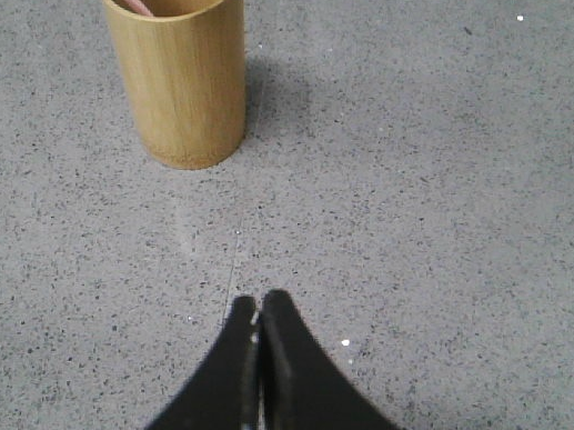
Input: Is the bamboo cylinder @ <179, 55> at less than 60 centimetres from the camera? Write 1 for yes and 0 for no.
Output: 1
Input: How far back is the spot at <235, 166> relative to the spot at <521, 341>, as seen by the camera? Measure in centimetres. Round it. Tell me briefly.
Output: Something like 6 centimetres.
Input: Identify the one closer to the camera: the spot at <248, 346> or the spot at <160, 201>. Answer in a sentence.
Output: I'd say the spot at <248, 346>.
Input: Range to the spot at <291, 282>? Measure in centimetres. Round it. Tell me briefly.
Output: Looks like 34 centimetres.
